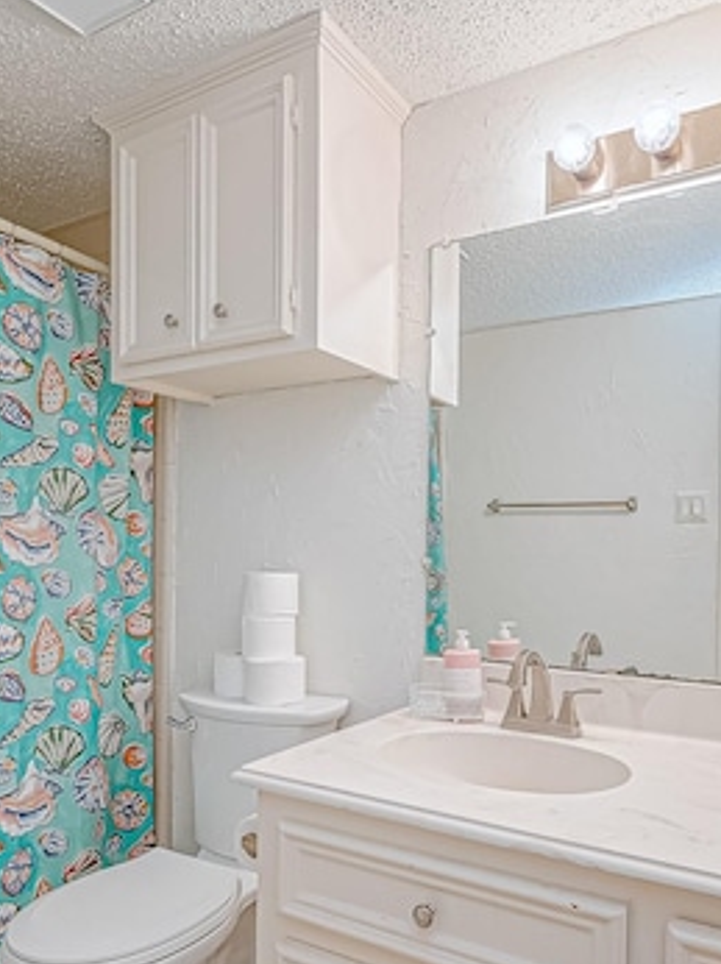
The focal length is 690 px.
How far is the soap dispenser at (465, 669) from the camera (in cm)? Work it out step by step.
Opposite edges: (461, 629), (465, 721)
True size ≈ 18.7 cm
Apparent size = √((465 − 461)² + (721 − 629)²) = 92 px
Depth = focal length × true size ÷ apparent size = 690 × 18.7 ÷ 92 = 140.2 cm
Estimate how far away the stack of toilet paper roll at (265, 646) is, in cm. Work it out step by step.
Opposite edges: (259, 570), (259, 705)
True size ≈ 33.4 cm
Apparent size = 705 − 570 = 135 px
Depth = focal length × true size ÷ apparent size = 690 × 33.4 ÷ 135 = 170.7 cm
